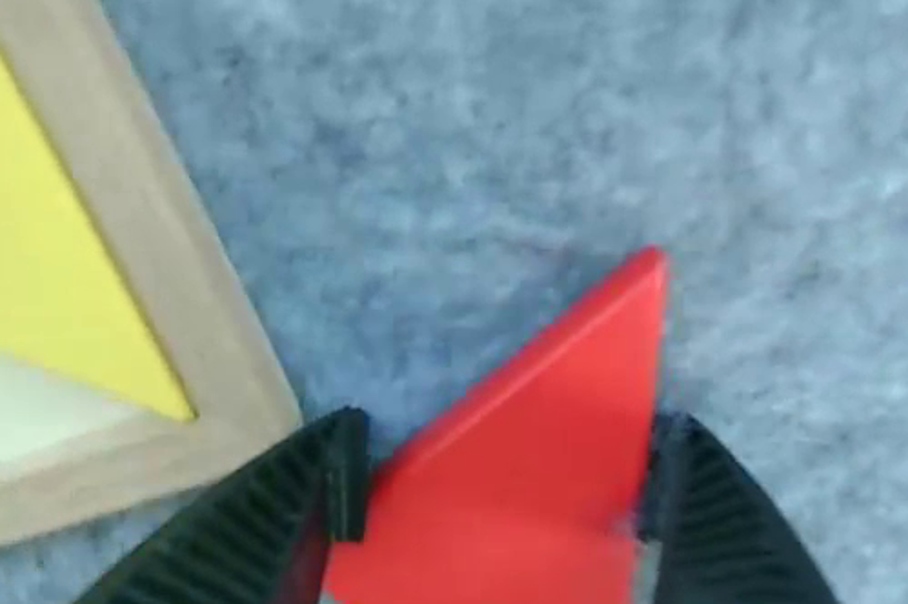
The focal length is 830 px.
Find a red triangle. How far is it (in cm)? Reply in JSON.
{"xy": [492, 570], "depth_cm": 12.3}
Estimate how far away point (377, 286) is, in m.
0.124
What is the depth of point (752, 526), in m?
0.097
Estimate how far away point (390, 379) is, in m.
0.130
